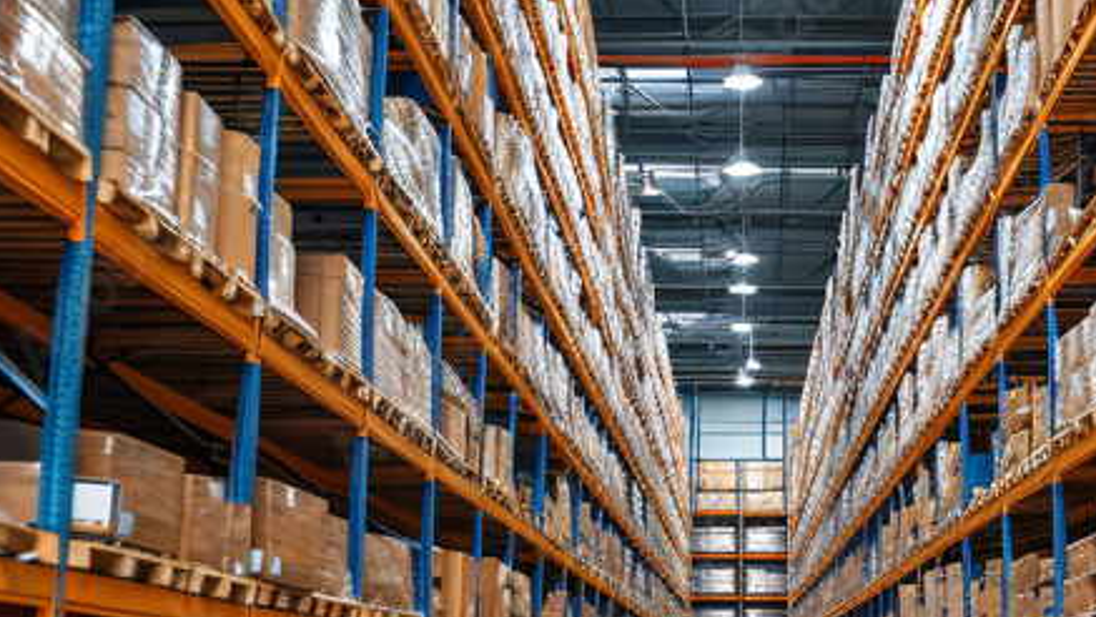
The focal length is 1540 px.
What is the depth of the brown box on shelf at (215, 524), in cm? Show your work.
Edges: (215, 477), (215, 569)
Physical span ≈ 33.8 cm
Span in the image = 569 − 477 = 92 px
Depth = focal length × physical span ÷ span in the image = 1540 × 33.8 ÷ 92 = 565.8 cm
